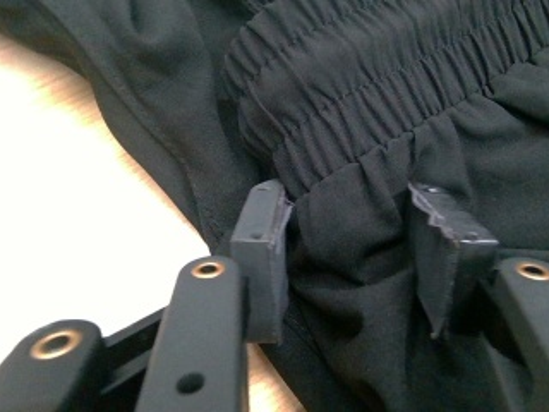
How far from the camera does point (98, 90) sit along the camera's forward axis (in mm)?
105

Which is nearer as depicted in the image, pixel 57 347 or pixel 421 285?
pixel 57 347

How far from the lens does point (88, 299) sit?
103mm

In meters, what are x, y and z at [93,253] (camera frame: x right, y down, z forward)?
(-0.050, 0.013, 0.108)

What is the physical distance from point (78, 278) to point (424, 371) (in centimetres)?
9.4

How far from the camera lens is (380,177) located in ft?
0.33

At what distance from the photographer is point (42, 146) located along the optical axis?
0.12m

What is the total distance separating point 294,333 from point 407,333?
0.095ft

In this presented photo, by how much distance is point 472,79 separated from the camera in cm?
12.2

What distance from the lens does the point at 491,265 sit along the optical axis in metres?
0.07

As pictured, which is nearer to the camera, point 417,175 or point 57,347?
point 57,347

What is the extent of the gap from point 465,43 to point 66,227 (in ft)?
0.45

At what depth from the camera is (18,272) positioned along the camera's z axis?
104 millimetres

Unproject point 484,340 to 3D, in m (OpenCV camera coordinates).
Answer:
(0.043, 0.028, 0.073)

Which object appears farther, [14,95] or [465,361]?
[14,95]

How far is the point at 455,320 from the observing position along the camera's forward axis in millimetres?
77

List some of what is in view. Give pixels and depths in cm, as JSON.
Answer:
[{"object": "elastic waistband", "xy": [392, 78], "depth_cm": 10.9}]

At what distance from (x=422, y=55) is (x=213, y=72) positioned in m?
0.07
